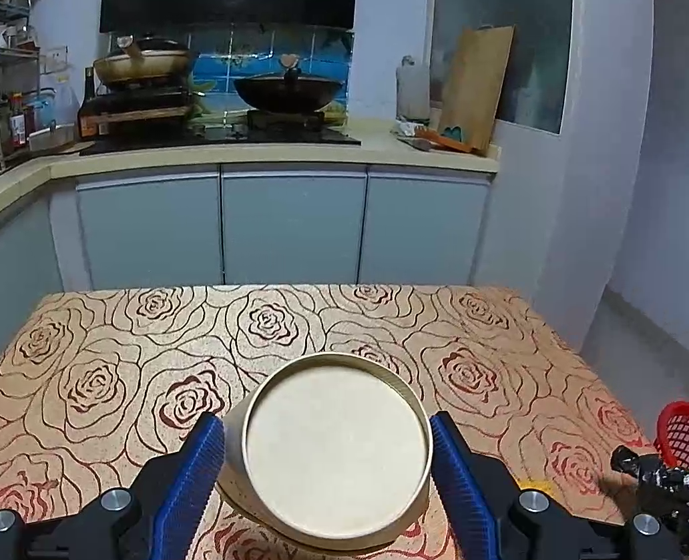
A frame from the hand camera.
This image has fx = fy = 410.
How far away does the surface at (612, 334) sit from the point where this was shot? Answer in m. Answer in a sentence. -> The camera is separated from the surface at (612, 334) by 1.828 metres.
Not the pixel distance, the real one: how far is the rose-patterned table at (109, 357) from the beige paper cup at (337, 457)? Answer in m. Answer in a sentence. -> Between the rose-patterned table at (109, 357) and the beige paper cup at (337, 457), the distance is 0.339 metres.
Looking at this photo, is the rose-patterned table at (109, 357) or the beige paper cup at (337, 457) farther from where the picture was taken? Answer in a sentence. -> Out of the rose-patterned table at (109, 357) and the beige paper cup at (337, 457), the one further from the camera is the rose-patterned table.
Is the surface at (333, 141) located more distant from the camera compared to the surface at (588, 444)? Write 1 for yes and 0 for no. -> 1
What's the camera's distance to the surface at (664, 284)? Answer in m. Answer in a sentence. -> Judging by eye, the surface at (664, 284) is 1.751 metres from the camera.
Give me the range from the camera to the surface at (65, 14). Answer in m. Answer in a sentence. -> In this image, the depth of the surface at (65, 14) is roughly 0.961 metres.
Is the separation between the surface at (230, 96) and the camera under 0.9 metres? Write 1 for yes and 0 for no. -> 0
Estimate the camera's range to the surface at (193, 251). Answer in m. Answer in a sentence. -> In this image, the depth of the surface at (193, 251) is roughly 0.975 metres.
